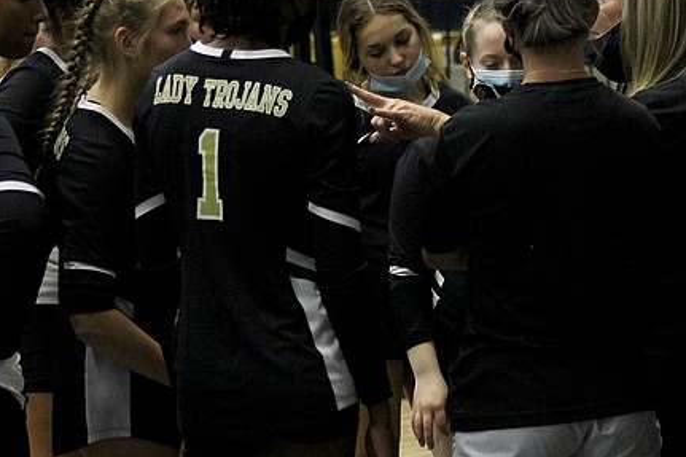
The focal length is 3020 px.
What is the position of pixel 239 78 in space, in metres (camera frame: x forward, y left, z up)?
(4.36, 0.15, 0.22)

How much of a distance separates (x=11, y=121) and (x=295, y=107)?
1.11m

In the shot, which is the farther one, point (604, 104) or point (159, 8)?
point (159, 8)

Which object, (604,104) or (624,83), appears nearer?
(604,104)

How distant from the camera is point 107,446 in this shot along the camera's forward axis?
4.93 meters

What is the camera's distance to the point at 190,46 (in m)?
4.87

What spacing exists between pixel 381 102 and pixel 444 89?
6.45ft

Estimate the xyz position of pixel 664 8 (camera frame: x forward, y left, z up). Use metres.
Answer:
(4.90, -0.52, 0.36)

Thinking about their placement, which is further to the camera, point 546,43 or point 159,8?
point 159,8

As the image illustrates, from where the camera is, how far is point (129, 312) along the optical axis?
16.3ft

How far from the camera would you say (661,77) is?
16.0 feet

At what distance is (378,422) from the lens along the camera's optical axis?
4.44 m

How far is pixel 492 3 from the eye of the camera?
4.35 meters

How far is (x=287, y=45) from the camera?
4631mm

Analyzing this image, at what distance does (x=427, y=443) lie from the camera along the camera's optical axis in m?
4.61

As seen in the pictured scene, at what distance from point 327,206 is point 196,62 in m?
0.32

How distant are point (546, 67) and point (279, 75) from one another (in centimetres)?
39

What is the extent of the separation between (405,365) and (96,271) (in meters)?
1.83

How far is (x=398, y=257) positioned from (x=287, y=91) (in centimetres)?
60

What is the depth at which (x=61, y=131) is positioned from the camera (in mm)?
5102

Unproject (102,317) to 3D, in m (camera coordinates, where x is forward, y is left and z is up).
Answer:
(4.83, 0.38, -0.14)
